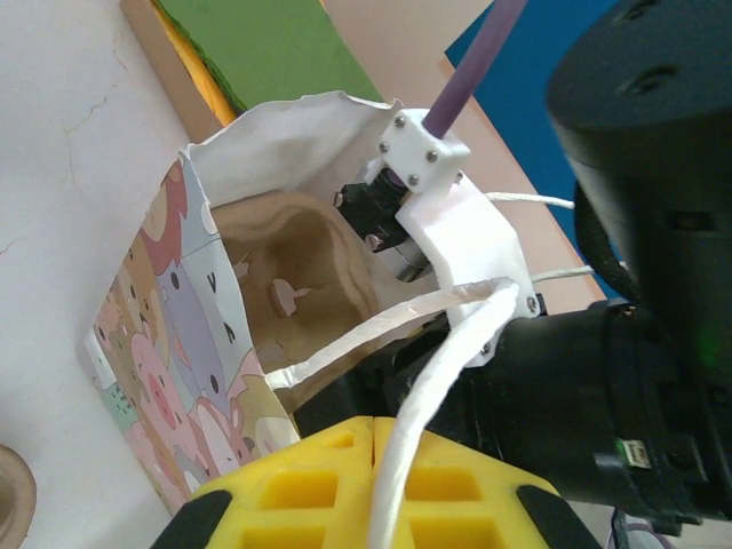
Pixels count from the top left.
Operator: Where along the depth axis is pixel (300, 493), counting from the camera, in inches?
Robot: The camera is 2.8 inches from pixel (300, 493).
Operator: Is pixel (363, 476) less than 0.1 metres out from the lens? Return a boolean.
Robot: True
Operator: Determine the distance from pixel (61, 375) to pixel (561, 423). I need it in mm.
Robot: I'd say 331 millimetres.
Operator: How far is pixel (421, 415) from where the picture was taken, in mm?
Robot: Looks like 70 millimetres.
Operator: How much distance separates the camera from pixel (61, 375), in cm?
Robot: 31.2 centimetres, roughly.
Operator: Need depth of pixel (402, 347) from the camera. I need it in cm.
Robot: Approximately 14.5 centimetres.
